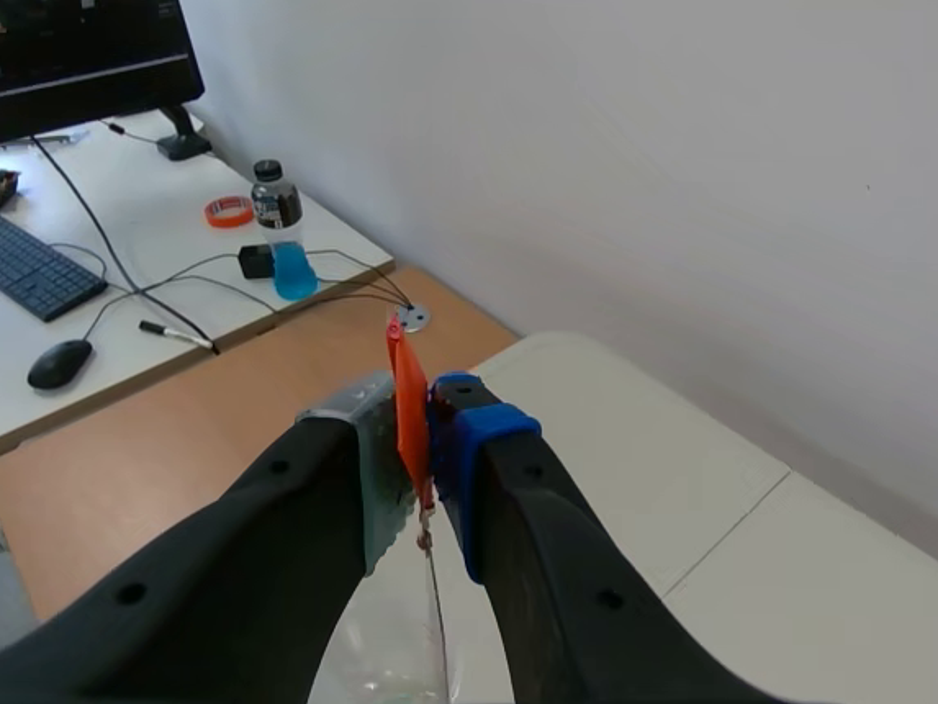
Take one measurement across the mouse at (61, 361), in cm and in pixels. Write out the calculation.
Real span: about 9.8 cm
Opposite edges: (35, 388), (84, 339)
Span in pixels = sqrt((84 - 35)^2 + (388 - 339)^2) = 69 px
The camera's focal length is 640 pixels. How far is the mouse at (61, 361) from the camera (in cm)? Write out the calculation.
Distance from the camera = focal length * real span / span in pixels = 640 * 9.8 / 69 = 90.9 cm
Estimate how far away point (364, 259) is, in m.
1.142
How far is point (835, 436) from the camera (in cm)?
66.2
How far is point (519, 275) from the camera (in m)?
0.933
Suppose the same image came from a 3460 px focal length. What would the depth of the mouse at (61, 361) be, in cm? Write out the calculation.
Distance from the camera = focal length * real span / span in pixels = 3460 * 9.8 / 69 = 491.4 cm
